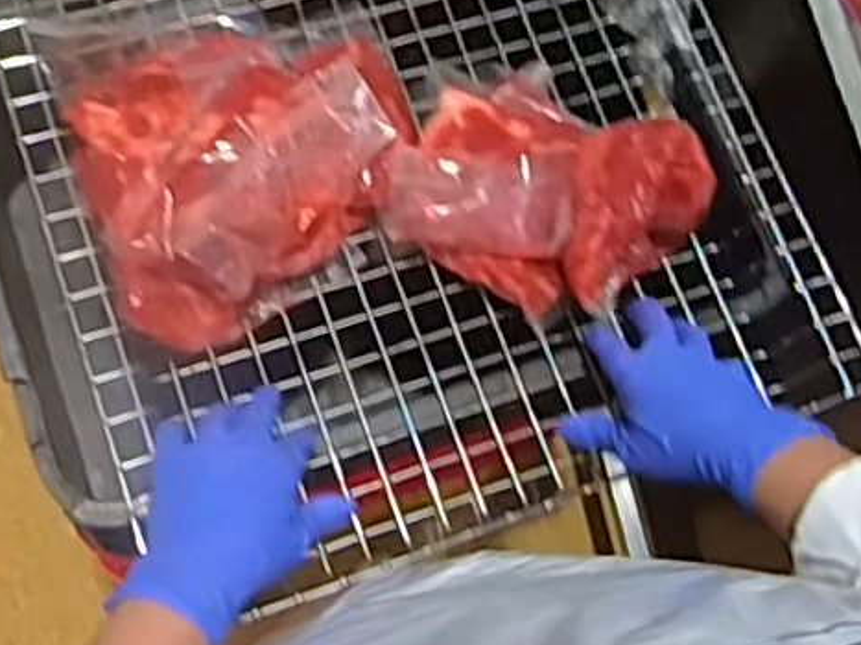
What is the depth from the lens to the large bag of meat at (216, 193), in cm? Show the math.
Opposite edges: (69, 136), (413, 136)
Actual size parallel to the image plane ≈ 21.3 cm
Size in pixels = 413 − 69 = 344 px
Focal length ≈ 1090 px
Depth = focal length × actual size ÷ size in pixels = 1090 × 21.3 ÷ 344 = 67.5 cm
